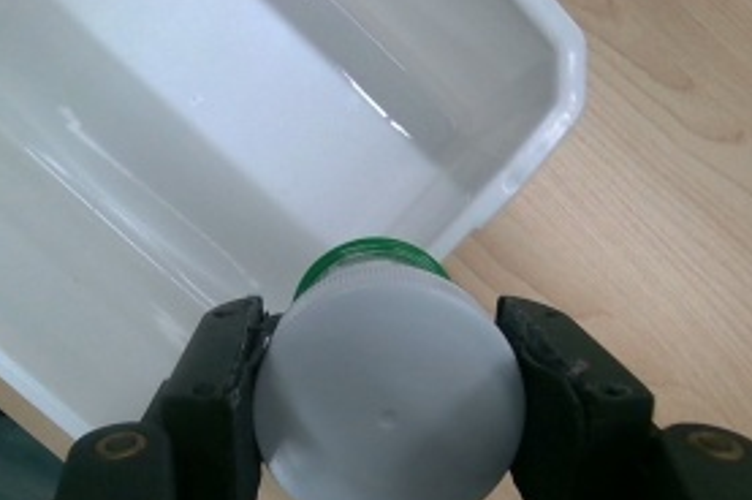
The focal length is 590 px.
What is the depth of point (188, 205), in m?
0.287
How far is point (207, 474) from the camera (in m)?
0.074
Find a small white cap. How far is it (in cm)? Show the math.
Position in the image: (386, 389)
Opposite edges: (267, 360), (517, 444)
Apparent span = √((517 - 267)² + (444 - 360)²) = 264 px
Real span ≈ 3.8 cm
Depth = focal length · real span / apparent span = 590 · 3.8 / 264 = 8.5 cm
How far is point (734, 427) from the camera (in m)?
0.292
